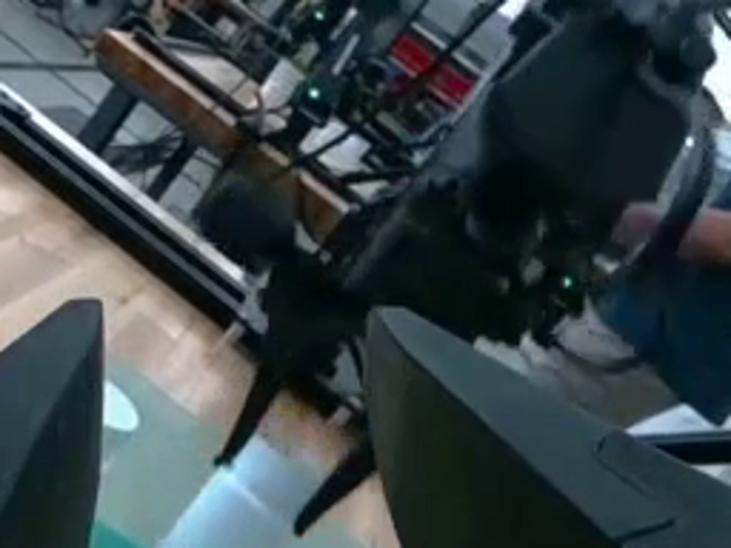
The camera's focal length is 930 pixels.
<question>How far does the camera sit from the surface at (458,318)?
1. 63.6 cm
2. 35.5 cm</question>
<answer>2. 35.5 cm</answer>
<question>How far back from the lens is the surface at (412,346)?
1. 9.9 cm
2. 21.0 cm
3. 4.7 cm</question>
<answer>1. 9.9 cm</answer>
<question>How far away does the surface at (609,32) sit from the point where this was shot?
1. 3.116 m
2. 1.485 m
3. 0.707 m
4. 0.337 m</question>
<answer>4. 0.337 m</answer>
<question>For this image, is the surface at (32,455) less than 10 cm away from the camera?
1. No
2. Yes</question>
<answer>2. Yes</answer>
